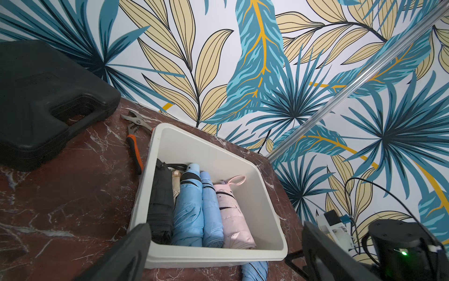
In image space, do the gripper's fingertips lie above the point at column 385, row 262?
Yes.
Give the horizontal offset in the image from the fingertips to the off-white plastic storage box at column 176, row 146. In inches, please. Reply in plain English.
With respect to the gripper tips, the lateral displacement of the off-white plastic storage box at column 176, row 146 is 4.0 inches left.
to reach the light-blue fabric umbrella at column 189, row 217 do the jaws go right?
no
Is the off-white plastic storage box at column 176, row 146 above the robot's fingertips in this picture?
Yes.
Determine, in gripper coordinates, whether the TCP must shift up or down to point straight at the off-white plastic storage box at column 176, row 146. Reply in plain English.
In the end effector's frame, pointing straight at the off-white plastic storage box at column 176, row 146 requires the gripper to move down.
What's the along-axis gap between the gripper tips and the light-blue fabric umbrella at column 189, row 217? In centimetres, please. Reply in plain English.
Counting only the direction the gripper points, the light-blue fabric umbrella at column 189, row 217 is ahead of the jaw tips by 12.8 centimetres.
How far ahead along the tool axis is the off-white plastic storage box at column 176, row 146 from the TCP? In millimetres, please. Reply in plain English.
Projected onto the approach axis, the distance from the fingertips to the off-white plastic storage box at column 176, row 146 comes to 237 millimetres.
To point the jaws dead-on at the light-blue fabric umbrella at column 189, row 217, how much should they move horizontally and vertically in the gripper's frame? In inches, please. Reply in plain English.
Aligning the claw with the light-blue fabric umbrella at column 189, row 217 in the gripper's frame takes 2.4 inches left and 6.0 inches down.
